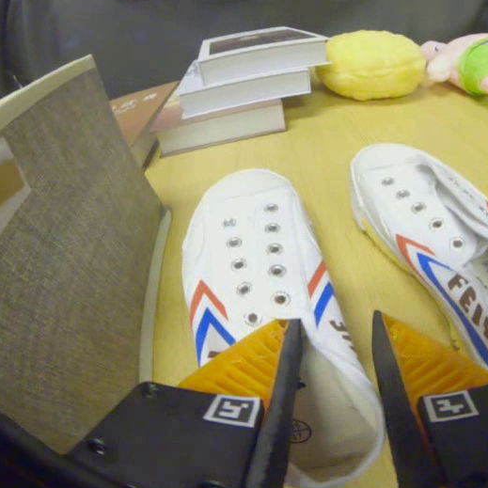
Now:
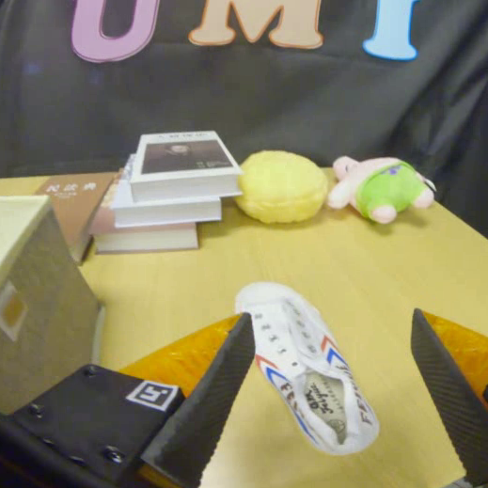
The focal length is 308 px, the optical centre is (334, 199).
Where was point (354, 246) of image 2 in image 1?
[466, 118]
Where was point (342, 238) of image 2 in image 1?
[450, 111]
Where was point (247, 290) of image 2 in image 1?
[363, 154]
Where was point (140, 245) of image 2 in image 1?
[215, 136]
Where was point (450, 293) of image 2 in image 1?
out of view
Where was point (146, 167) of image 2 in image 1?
[214, 52]
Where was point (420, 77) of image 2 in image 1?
out of view
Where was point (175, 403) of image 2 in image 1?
on the gripper
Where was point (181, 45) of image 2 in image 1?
out of view
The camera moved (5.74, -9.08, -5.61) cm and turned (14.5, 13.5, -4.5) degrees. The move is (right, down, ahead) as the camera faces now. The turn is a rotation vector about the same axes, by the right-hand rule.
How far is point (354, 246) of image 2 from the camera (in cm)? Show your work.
In image 1: (466, 118)
Lens distortion: too large to triangulate
Depth ≈ 47.0 cm
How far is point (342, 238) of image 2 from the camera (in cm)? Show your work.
In image 1: (450, 111)
Lens distortion: too large to triangulate
Depth ≈ 48.9 cm
